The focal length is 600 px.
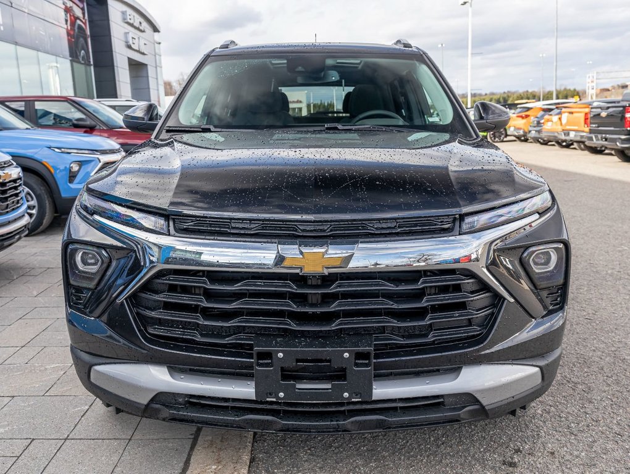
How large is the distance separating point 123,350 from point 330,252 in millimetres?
805

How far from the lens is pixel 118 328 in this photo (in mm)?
2041

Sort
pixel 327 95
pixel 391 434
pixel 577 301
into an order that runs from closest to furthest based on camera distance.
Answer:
pixel 391 434 → pixel 327 95 → pixel 577 301

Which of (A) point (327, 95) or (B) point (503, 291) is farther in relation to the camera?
(A) point (327, 95)

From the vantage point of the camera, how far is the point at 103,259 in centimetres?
204

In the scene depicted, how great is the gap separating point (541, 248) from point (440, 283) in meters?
0.41

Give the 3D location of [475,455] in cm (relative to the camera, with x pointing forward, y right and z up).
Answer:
(244, 66, -89)

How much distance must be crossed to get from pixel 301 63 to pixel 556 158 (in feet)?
45.5

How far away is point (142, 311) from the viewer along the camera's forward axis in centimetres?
201

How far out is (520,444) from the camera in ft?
8.20

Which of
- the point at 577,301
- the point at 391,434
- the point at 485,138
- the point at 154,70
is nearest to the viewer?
the point at 391,434

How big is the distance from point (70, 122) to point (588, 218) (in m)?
7.39

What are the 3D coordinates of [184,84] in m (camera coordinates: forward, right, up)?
(3.58, -0.79, 0.92)

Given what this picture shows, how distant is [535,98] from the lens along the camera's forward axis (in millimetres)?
70000

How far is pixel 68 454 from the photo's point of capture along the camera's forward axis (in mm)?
2432

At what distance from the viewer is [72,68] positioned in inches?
1066

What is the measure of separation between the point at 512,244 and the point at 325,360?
737mm

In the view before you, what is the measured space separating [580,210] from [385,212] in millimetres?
6900

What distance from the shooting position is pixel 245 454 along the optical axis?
2.43 meters

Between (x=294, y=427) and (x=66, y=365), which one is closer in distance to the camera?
(x=294, y=427)

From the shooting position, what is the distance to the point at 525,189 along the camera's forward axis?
7.13 ft

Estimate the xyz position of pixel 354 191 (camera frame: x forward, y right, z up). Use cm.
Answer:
(204, 13, 16)

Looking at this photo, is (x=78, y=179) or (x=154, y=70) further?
(x=154, y=70)
